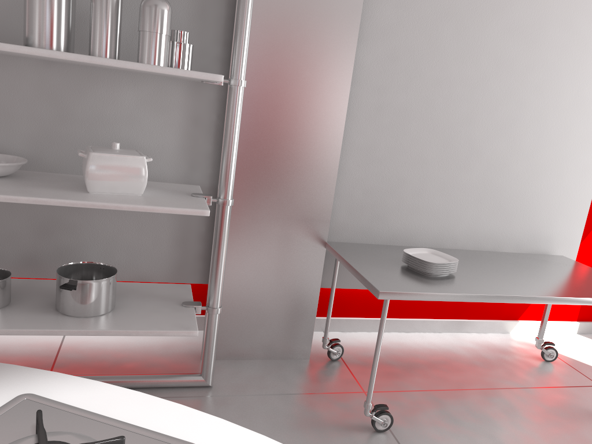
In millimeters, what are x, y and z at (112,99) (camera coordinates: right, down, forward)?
(-837, -558, 2338)

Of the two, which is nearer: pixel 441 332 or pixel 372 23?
pixel 372 23

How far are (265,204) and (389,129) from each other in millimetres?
778

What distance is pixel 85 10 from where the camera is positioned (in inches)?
87.5

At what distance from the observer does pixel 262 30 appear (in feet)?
7.75

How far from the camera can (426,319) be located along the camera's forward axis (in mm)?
3420

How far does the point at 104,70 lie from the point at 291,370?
1735mm

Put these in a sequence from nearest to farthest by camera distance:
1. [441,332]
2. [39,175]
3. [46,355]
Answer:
[39,175] → [46,355] → [441,332]

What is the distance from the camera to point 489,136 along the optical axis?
9.43 ft

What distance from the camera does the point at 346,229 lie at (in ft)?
9.16

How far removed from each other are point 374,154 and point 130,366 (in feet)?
5.41

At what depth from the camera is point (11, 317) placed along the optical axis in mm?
2002

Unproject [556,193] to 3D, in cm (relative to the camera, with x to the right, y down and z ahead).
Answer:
(157, -17, 309)

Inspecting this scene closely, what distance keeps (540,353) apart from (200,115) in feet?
8.62

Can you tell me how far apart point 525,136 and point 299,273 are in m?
1.52

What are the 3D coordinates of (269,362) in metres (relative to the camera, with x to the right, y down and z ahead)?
(-0.14, 0.76, 2.77)

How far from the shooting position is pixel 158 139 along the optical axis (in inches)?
95.7

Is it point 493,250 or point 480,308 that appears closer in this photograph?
point 493,250

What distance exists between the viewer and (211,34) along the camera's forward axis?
7.79 feet

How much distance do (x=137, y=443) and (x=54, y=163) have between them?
6.41ft

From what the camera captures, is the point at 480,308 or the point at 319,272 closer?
the point at 319,272

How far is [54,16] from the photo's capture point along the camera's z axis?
5.94ft

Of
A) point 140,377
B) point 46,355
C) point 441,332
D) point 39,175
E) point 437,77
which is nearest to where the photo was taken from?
point 39,175
